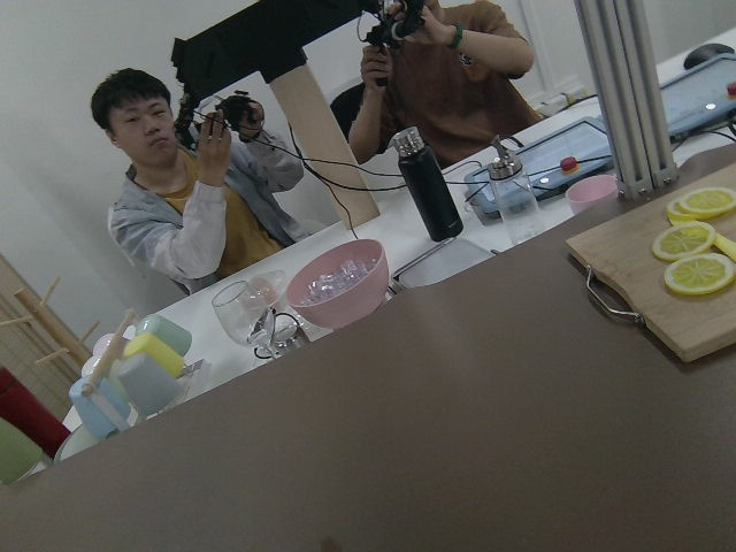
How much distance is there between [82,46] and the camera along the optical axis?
7.258 feet

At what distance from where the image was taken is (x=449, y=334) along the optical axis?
63.7 centimetres

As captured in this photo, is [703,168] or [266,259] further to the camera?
[266,259]

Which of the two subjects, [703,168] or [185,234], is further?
[185,234]

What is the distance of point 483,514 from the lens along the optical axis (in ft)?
1.41

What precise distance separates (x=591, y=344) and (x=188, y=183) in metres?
1.25

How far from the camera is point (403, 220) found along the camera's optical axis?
122.0 cm

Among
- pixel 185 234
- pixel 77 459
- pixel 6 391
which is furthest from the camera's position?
pixel 185 234

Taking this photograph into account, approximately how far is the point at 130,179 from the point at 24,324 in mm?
755

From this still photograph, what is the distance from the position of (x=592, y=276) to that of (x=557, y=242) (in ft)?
0.36

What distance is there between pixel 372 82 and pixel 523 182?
26.91 inches

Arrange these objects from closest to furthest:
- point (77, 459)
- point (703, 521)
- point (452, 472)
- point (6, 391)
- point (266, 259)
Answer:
point (703, 521)
point (452, 472)
point (77, 459)
point (6, 391)
point (266, 259)

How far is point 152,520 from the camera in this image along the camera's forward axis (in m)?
0.61

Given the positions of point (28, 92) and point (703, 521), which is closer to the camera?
point (703, 521)

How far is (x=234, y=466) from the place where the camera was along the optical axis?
2.028 feet

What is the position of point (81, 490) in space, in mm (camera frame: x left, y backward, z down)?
(391, -724, 287)

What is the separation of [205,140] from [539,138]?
2.518ft

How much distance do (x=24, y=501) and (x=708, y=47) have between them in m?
1.57

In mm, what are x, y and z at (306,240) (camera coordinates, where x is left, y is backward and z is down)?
(162, -1396, -100)

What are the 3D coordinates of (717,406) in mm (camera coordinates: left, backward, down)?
(-270, -412, 99)

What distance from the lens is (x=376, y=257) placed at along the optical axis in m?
0.96

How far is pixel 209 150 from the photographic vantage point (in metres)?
1.23

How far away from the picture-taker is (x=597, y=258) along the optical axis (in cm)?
59.5
